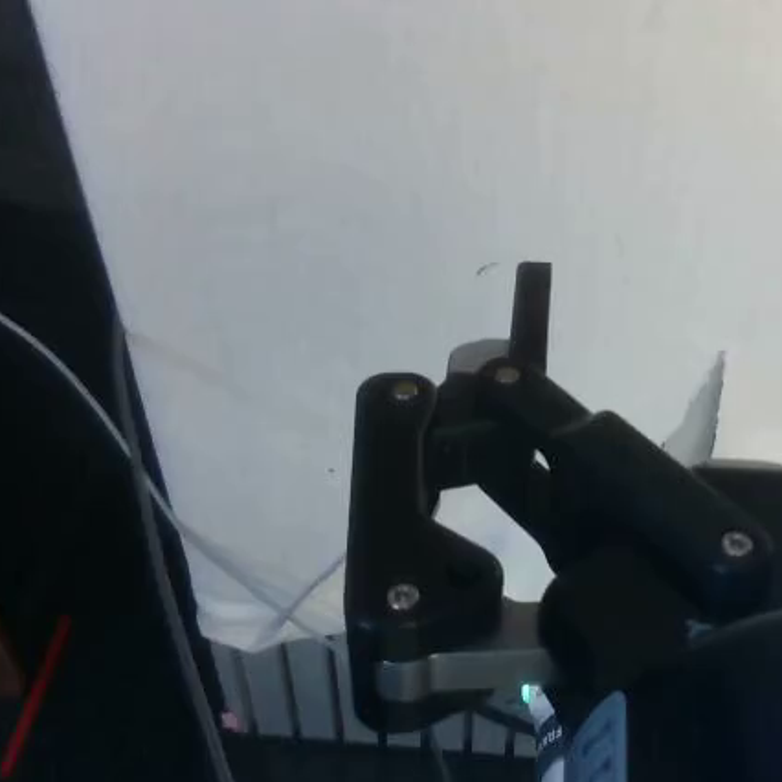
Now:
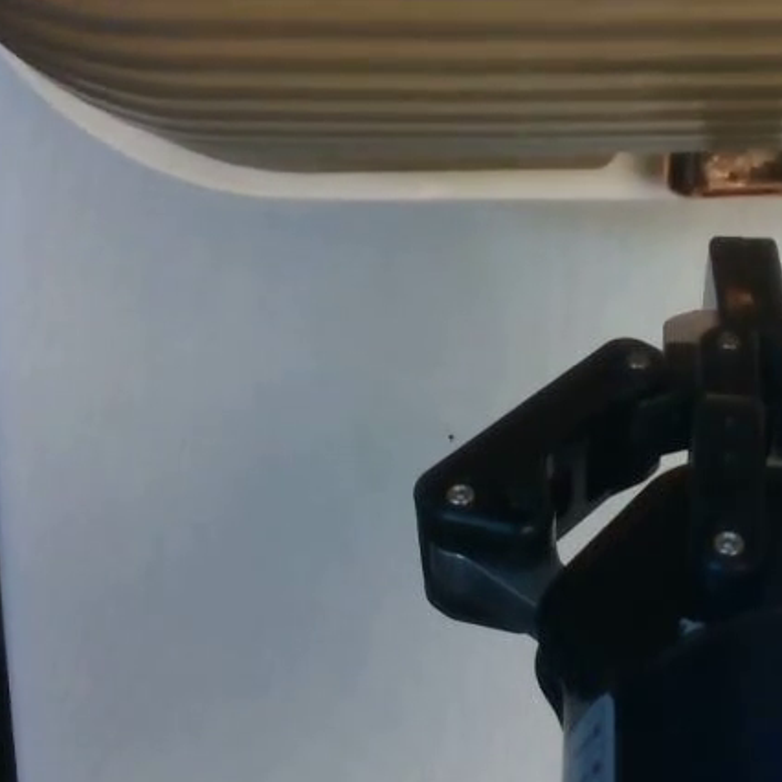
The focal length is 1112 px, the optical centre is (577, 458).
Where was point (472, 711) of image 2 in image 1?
[443, 136]
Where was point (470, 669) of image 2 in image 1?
[435, 96]
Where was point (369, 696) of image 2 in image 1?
[356, 127]
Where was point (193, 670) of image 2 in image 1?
[208, 110]
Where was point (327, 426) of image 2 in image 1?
out of view
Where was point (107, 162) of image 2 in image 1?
out of view
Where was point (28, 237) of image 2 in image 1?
out of view
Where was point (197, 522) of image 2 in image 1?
out of view
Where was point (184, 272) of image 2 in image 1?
out of view
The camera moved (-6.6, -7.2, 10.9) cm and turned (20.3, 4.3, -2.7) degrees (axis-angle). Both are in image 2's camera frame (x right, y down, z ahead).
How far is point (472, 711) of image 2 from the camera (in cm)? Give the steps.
Match in image 1: (443, 136)
Lens distortion: small
Without the rotation = (443, 136) rotated by (-20.3, -4.3, 2.7) degrees = (369, 530)
Disparity in y = 530 - 711 = -181 px
Pixels from centre = 530 - 458 = 72 px
Depth = (focal length * move down - pixels from centre * move ahead) / disparity = (1112 * (-7.2) - 72 * 10.9) / (-181) = (-8006.4 - 784.8) / (-181) = -8791.2 / (-181) = 48.6 cm
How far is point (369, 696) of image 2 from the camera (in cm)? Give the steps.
Match in image 1: (356, 127)
Lens distortion: small
Without the rotation = (356, 127) rotated by (-20.3, -4.3, 2.7) degrees = (285, 517)
Disparity in y = 517 - 696 = -179 px
Pixels from centre = 517 - 458 = 59 px
Depth = (focal length * move down - pixels from centre * move ahead) / disparity = (1112 * (-7.2) - 59 * 10.9) / (-179) = (-8006.4 - 643.1) / (-179) = -8649.5 / (-179) = 48.3 cm
